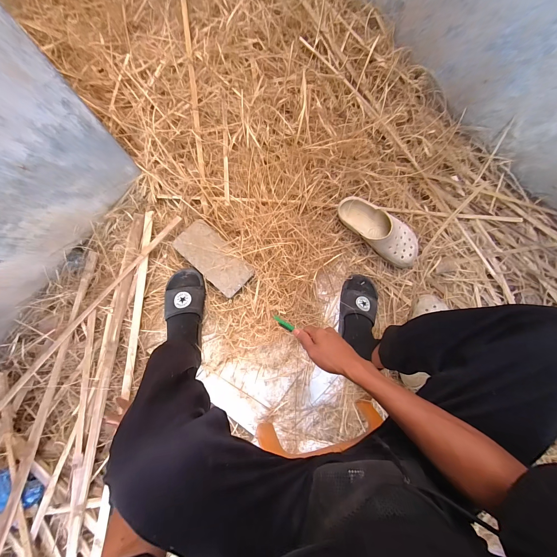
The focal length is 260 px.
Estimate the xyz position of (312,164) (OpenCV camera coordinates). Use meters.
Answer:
(0.098, -0.328, 0.740)

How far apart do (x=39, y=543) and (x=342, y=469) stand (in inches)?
32.45

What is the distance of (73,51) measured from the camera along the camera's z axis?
701 millimetres

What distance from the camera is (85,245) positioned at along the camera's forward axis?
2.224 ft

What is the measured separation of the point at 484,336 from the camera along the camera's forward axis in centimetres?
39.3

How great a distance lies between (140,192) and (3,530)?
2.857 feet

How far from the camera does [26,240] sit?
0.543m

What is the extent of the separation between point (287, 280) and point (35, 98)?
569 mm

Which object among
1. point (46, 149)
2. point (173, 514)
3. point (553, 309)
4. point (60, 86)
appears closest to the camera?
point (173, 514)

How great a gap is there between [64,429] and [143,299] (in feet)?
1.280

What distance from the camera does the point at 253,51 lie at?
0.746 metres

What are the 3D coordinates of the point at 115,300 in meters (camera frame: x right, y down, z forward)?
(-0.431, 0.057, 0.683)

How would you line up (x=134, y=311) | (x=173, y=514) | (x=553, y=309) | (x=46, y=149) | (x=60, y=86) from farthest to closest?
1. (x=134, y=311)
2. (x=46, y=149)
3. (x=60, y=86)
4. (x=553, y=309)
5. (x=173, y=514)

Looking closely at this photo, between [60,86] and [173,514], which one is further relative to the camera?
[60,86]

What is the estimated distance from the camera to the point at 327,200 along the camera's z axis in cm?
75.3

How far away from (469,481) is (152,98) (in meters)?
1.006

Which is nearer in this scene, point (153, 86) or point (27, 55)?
point (27, 55)

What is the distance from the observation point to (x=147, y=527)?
226mm

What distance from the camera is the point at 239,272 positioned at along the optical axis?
698 millimetres

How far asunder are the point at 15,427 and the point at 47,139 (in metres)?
0.700

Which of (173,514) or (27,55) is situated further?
(27,55)

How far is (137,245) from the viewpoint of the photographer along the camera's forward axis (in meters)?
0.692

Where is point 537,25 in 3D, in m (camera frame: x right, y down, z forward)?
(0.553, -0.539, 0.551)
